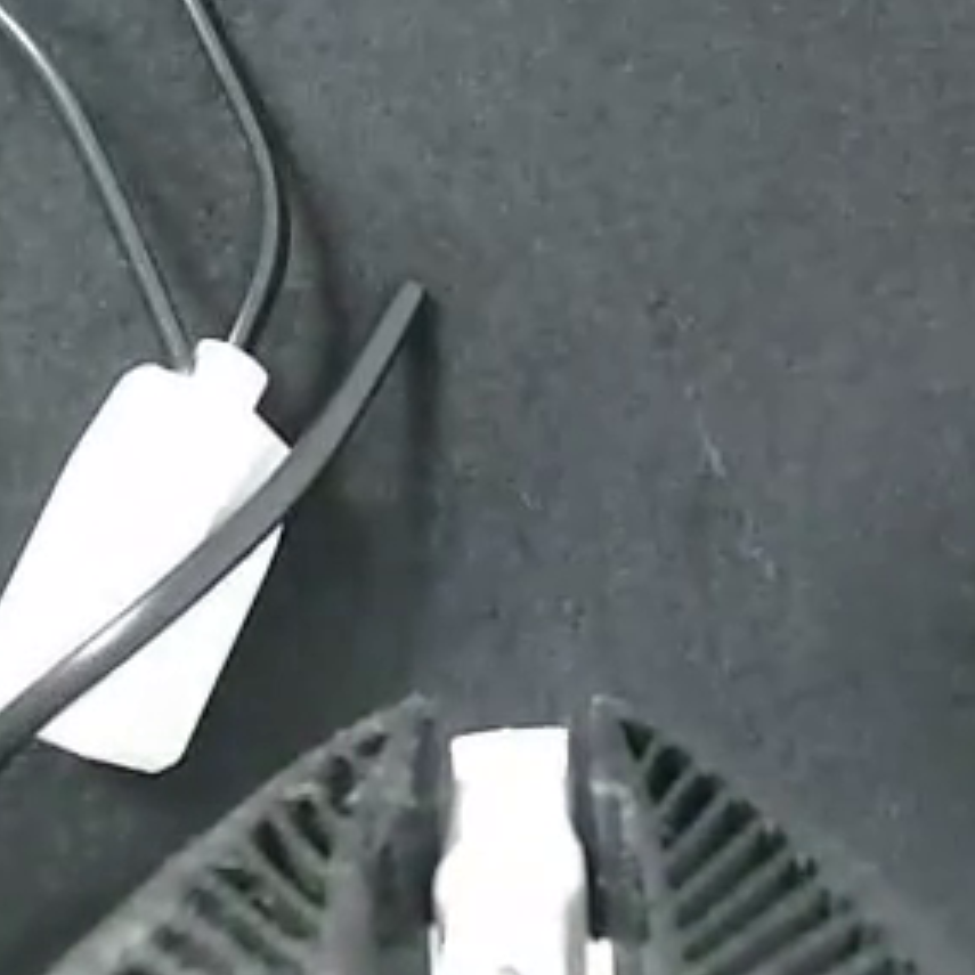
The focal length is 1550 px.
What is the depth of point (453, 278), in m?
0.229
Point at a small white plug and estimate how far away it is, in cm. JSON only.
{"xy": [508, 884], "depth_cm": 11.8}
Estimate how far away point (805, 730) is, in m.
0.213
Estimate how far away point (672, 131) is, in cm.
23.3
